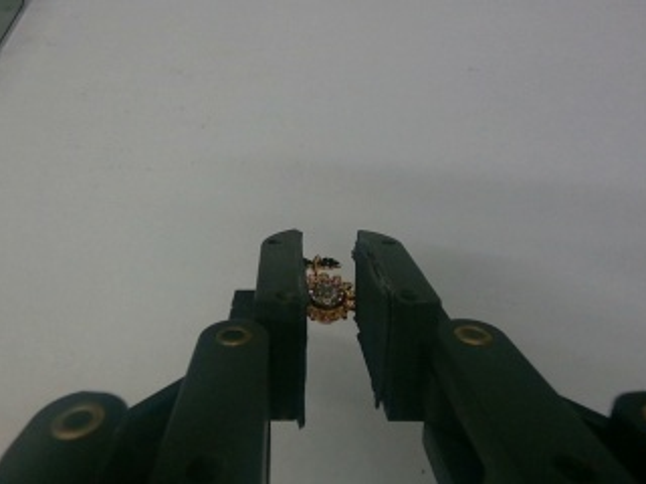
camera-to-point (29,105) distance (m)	0.222
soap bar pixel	can't see any soap bar
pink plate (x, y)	not in view
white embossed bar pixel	no white embossed bar visible
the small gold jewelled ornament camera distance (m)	0.101
